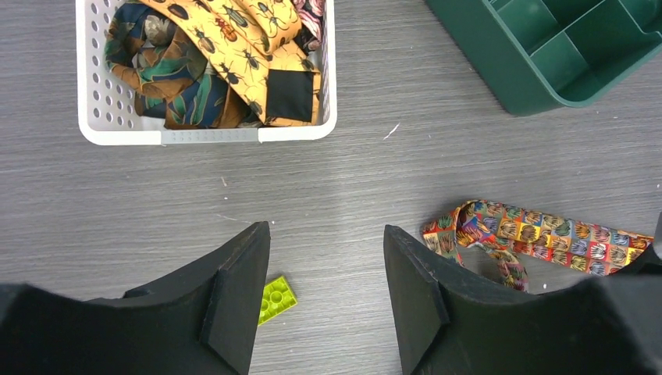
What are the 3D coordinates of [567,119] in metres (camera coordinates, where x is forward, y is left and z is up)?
(0.376, -0.266, 0.078)

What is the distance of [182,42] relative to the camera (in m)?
0.281

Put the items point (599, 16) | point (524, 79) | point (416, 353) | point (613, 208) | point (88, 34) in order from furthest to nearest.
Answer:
point (613, 208), point (599, 16), point (524, 79), point (88, 34), point (416, 353)

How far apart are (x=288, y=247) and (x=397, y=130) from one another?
173 millimetres

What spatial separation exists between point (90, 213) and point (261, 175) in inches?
7.23

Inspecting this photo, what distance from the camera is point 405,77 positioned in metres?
0.368

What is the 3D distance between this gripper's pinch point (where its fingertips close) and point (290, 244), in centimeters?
21.8

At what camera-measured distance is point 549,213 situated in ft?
1.224

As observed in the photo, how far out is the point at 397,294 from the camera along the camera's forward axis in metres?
0.115

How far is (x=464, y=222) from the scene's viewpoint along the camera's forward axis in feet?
1.111

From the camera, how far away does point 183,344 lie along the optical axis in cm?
6.3

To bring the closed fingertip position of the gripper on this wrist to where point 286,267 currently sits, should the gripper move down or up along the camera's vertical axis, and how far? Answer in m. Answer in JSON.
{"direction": "down", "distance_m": 0.066}

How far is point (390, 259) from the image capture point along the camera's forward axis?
12.7 centimetres

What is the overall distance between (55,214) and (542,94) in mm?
492

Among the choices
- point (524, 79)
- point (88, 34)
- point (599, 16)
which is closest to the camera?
point (88, 34)

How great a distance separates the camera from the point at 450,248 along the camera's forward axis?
334 millimetres

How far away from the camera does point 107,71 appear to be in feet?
0.979

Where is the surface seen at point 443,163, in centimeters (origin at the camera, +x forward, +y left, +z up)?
(36.9, -12.4, 2.7)

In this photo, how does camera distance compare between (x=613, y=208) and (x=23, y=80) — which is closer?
(x=23, y=80)

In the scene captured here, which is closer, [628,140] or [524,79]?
[524,79]

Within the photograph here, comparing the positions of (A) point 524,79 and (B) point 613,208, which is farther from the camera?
(B) point 613,208

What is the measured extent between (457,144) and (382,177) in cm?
9.2

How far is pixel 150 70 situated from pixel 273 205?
0.167 meters

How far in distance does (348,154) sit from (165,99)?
0.191 meters

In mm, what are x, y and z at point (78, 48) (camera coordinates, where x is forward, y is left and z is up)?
(271, 205, 114)

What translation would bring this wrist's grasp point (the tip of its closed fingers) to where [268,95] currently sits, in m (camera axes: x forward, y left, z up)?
(0.157, 0.053, 0.102)

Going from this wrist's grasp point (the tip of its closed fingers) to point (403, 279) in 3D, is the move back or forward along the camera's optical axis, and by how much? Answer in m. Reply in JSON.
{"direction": "back", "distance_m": 0.044}
